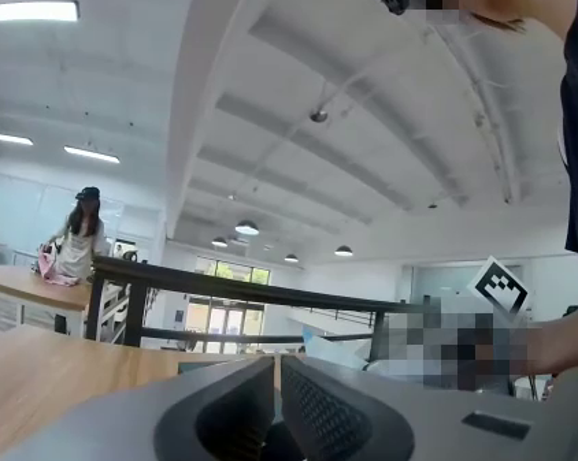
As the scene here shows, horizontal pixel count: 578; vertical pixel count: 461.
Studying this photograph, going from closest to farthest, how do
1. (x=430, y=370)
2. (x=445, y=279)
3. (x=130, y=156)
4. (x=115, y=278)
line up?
(x=430, y=370)
(x=115, y=278)
(x=130, y=156)
(x=445, y=279)

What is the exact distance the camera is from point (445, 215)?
5139 millimetres

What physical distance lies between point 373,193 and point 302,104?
3.21 meters

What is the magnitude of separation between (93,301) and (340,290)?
6.96 m

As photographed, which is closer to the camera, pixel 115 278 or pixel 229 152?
pixel 115 278

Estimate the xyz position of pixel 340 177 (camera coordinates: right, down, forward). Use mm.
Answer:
(1248, -1309, 4942)

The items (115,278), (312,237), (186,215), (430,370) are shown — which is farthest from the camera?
(312,237)

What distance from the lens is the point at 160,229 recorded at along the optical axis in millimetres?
4627

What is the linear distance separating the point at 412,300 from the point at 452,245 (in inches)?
92.62

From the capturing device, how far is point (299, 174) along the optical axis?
5.12m

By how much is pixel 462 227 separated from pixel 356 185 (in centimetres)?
315.4

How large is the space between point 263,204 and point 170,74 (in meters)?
4.26

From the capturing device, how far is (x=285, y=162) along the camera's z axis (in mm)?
4668

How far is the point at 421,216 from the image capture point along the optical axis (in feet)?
18.68

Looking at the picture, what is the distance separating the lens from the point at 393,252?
6033mm

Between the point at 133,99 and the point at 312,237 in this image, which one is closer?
the point at 133,99

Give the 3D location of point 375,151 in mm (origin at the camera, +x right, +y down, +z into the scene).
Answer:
(1721, -1593, 3871)

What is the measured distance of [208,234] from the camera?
7147 millimetres

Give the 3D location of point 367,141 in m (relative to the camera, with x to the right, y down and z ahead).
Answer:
(1.484, -1.694, 3.679)

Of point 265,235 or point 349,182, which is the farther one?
point 265,235

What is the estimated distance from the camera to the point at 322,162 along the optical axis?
4.46 metres

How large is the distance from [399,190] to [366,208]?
133.4 cm

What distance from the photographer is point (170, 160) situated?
2076mm
